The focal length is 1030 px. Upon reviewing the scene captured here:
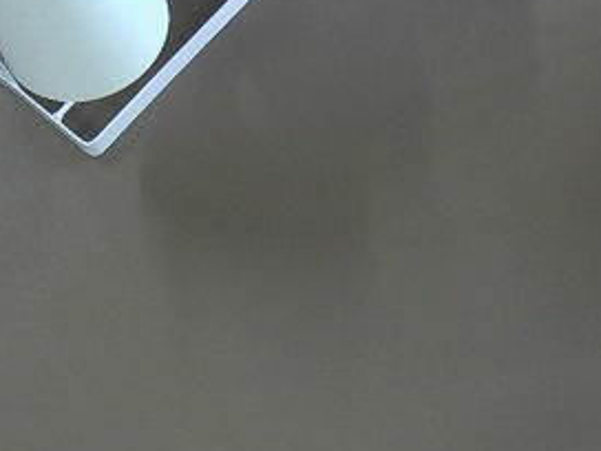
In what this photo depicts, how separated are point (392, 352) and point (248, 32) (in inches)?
7.34

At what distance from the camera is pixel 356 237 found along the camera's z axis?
19.85 inches

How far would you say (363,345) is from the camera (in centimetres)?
48.6

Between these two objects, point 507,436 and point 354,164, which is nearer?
point 507,436

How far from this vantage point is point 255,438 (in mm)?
475

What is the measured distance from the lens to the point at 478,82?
1.728ft

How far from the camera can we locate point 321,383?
481 mm

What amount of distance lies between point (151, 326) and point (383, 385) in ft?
0.381

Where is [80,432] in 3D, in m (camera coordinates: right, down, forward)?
(-0.105, 0.098, 0.482)

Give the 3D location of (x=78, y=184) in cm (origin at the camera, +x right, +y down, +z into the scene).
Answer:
(-11.3, -2.1, 52.5)

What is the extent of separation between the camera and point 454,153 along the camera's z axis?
20.29 inches

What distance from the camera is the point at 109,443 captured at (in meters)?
0.479

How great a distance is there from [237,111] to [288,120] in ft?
0.088

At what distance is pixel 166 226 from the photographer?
0.514 meters

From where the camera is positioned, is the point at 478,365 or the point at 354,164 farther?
the point at 354,164

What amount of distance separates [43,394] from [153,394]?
0.054m

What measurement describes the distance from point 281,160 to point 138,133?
7.6 centimetres

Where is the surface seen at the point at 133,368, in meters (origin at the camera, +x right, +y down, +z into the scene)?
(-0.081, 0.069, 0.491)

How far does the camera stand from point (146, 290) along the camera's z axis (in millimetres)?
504

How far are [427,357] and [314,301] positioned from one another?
0.060m
